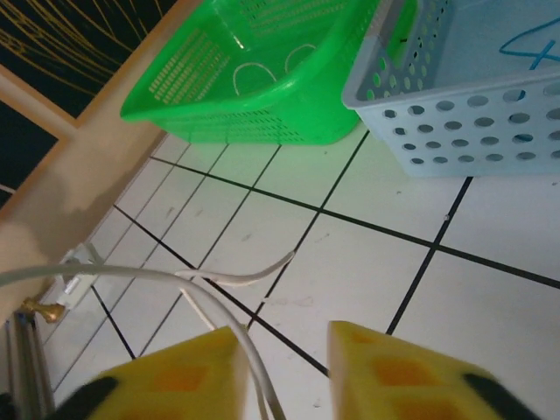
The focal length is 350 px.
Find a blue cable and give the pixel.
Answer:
(540, 54)

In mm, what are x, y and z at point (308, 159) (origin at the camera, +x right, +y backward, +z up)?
(27, -332, 52)

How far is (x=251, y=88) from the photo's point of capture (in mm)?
479

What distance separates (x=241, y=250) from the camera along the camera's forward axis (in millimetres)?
320

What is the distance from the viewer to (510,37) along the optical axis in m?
0.26

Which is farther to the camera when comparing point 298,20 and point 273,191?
point 298,20

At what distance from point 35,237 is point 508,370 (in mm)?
664

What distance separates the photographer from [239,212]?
0.35 m

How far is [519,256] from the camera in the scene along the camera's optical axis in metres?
0.18

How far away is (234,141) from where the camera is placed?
41.7 cm

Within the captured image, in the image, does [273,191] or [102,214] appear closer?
[273,191]

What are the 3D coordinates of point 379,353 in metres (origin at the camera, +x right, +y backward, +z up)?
(0.021, -0.072, -0.029)

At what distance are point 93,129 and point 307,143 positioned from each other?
44.5cm

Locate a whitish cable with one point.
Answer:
(149, 276)

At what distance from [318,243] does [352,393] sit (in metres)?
0.21

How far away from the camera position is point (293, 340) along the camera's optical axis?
23.7cm

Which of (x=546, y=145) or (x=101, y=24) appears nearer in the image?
(x=546, y=145)

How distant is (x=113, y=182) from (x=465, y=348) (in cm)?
62.1

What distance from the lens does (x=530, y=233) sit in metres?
0.18
